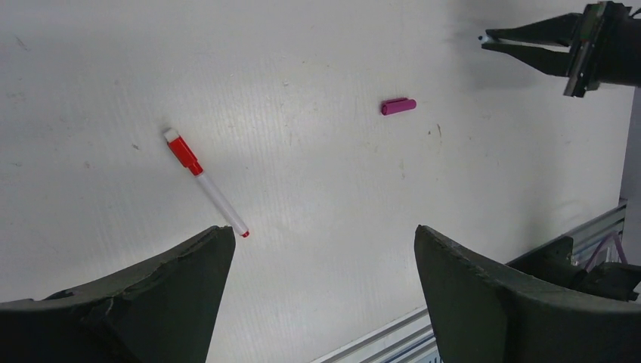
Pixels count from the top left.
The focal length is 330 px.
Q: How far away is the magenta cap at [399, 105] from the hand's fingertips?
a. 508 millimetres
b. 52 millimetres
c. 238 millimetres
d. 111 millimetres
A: c.
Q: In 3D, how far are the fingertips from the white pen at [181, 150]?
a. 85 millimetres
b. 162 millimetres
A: b.
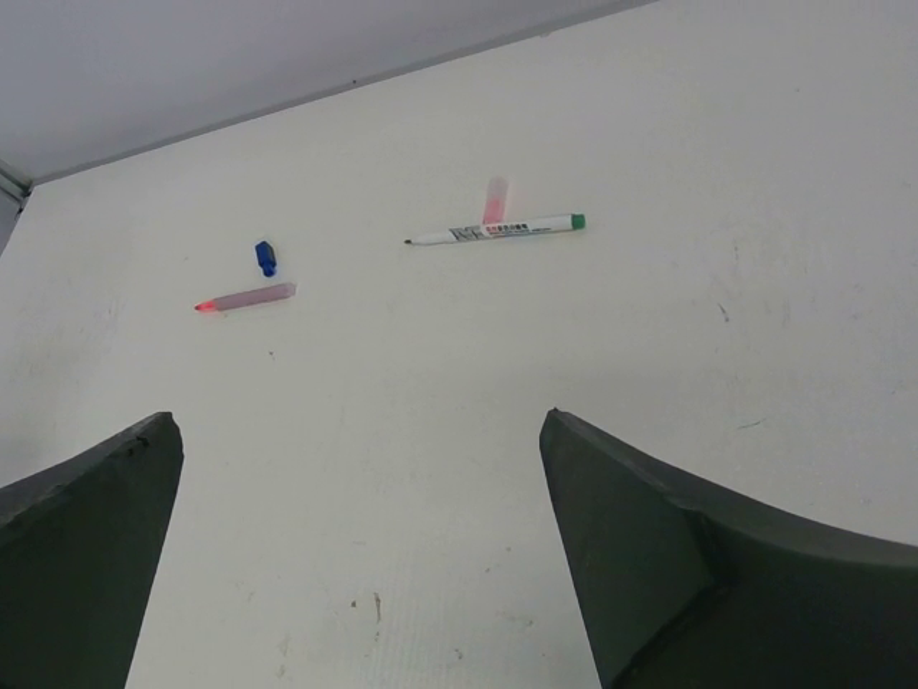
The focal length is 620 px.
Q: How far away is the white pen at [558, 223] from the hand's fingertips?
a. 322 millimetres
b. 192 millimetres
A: a.
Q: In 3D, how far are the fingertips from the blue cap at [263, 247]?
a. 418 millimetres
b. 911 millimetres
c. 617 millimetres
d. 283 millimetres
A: a.
